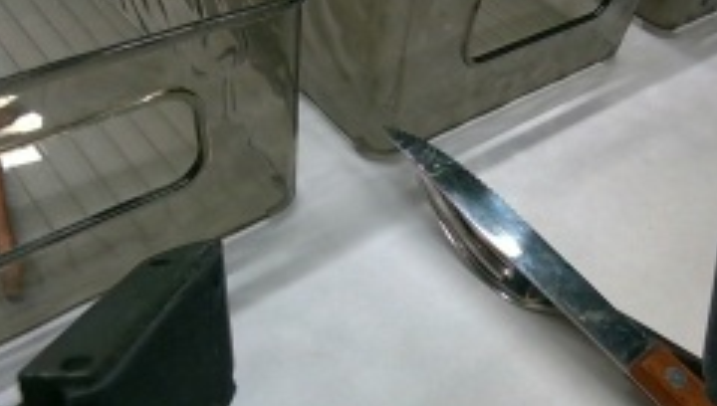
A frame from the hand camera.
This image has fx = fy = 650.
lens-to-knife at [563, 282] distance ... 184 mm
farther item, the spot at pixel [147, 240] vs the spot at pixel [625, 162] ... the spot at pixel [625, 162]
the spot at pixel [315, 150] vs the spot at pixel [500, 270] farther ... the spot at pixel [315, 150]
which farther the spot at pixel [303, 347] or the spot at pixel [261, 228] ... the spot at pixel [261, 228]
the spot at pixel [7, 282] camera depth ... 162 mm
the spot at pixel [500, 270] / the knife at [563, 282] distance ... 22 mm
